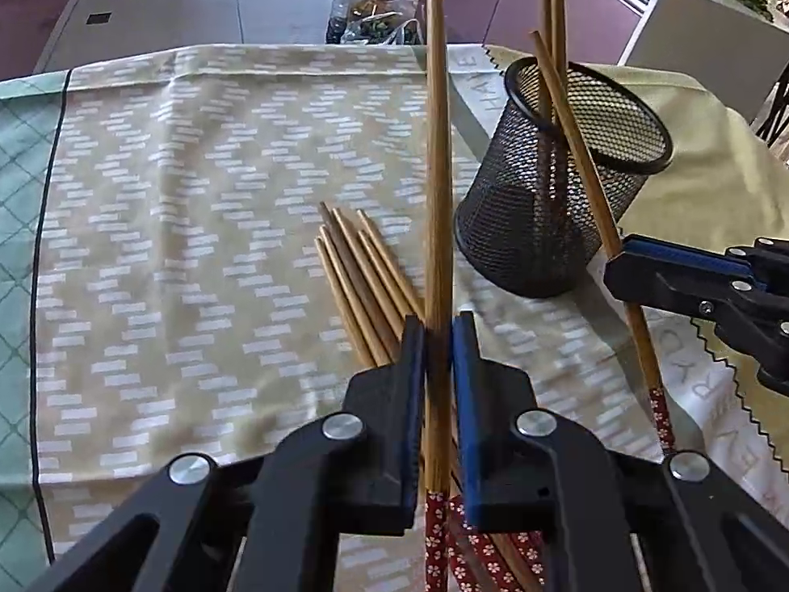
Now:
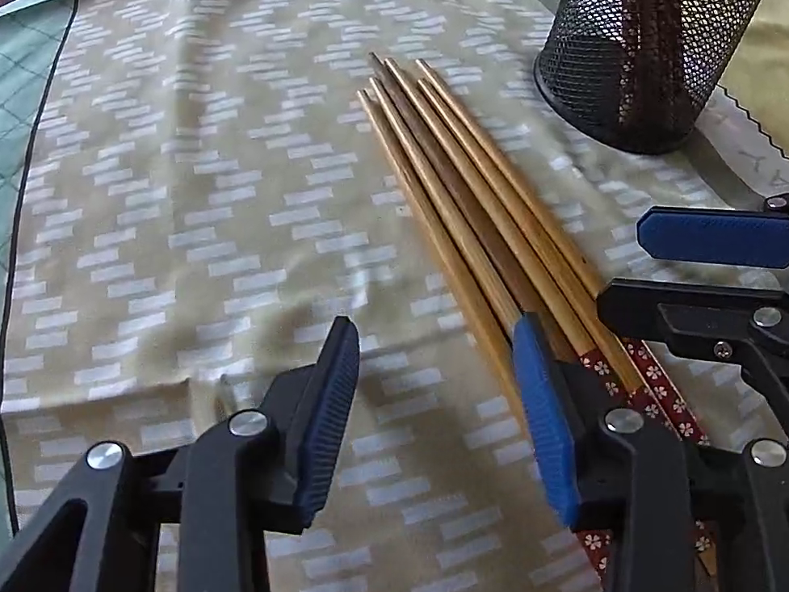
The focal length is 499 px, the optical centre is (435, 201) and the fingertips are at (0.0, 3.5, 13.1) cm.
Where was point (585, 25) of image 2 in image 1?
[503, 176]
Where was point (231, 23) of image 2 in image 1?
[205, 154]
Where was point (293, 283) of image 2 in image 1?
[262, 398]
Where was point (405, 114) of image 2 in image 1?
[346, 262]
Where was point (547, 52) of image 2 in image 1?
[466, 203]
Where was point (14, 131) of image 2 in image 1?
[19, 234]
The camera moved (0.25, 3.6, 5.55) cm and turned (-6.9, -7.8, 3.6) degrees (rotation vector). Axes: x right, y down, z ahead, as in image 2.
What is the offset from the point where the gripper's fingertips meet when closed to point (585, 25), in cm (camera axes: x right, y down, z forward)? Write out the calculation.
Match in image 1: (503, 176)
Lens distortion: too large to triangulate
Depth ≈ 18.1 cm
Right of the camera ≈ 5.9 cm
Down from the camera ≈ -6.9 cm
Offset = (right, down, depth) - fingertips = (5.9, -6.9, 18.1) - (0.0, 3.5, 13.1) = (5.9, -10.4, 5.0) cm
Between the fingers? no
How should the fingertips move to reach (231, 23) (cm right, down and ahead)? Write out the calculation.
Match in image 1: (205, 154)
Lens distortion: too large to triangulate
Depth ≈ 22.2 cm
Right of the camera ≈ -10.1 cm
Down from the camera ≈ -8.9 cm
Offset = (right, down, depth) - fingertips = (-10.1, -8.9, 22.2) - (0.0, 3.5, 13.1) = (-10.1, -12.4, 9.1) cm
Between the fingers? no
